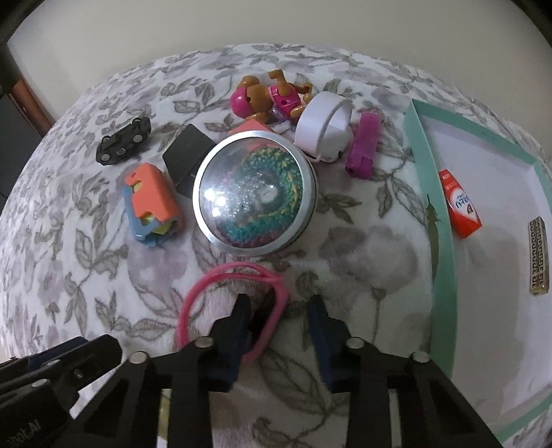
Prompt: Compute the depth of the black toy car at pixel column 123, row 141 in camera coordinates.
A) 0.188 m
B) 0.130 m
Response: A) 0.188 m

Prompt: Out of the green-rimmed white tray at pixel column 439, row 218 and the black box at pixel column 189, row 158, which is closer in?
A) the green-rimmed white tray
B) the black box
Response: A) the green-rimmed white tray

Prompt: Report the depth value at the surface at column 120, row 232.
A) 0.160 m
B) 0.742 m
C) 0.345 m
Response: A) 0.160 m

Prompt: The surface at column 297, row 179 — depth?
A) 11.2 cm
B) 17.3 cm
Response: A) 11.2 cm

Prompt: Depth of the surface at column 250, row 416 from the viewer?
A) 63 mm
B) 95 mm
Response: B) 95 mm

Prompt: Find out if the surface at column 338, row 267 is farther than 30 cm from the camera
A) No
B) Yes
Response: A) No

